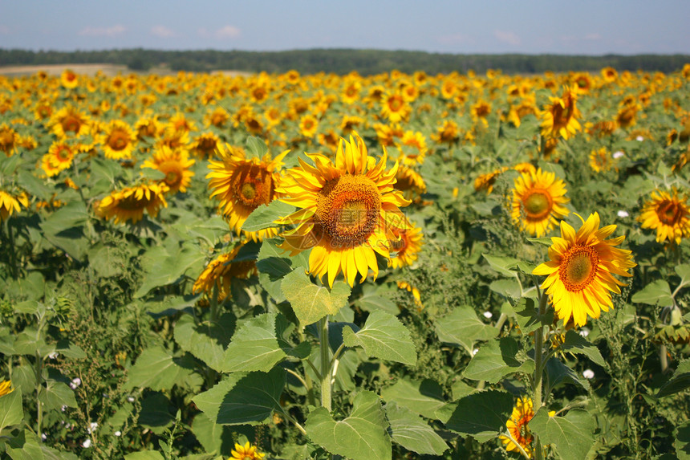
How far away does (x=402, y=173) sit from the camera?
160 inches

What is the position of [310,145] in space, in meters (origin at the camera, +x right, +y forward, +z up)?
(-0.55, 7.57, 1.35)

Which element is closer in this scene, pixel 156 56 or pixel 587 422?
pixel 587 422

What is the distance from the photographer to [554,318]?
6.40 feet

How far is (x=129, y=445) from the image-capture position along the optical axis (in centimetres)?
246

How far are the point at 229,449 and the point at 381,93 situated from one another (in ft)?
24.0

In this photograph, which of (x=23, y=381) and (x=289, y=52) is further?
(x=289, y=52)

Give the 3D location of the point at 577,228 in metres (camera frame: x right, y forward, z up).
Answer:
(1.60, 3.26, 0.01)

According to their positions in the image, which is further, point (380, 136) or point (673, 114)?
point (673, 114)

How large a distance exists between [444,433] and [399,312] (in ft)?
2.33

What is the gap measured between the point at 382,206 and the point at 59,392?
1.95 metres

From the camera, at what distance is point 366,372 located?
2.79m

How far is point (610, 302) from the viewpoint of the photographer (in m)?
1.81

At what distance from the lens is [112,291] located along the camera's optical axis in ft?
10.6

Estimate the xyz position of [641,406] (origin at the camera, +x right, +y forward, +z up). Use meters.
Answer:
(1.65, 2.63, -0.98)

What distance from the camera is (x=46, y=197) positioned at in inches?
140

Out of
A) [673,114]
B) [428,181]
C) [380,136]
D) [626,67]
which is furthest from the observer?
[626,67]

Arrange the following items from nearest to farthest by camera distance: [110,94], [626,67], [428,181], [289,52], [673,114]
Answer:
[428,181], [673,114], [110,94], [626,67], [289,52]

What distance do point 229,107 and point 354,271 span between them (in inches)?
372

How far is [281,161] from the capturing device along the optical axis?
86.3 inches

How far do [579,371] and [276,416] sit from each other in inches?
70.9

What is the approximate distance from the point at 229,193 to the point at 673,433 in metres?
2.34

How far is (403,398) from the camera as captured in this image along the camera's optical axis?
7.60 ft
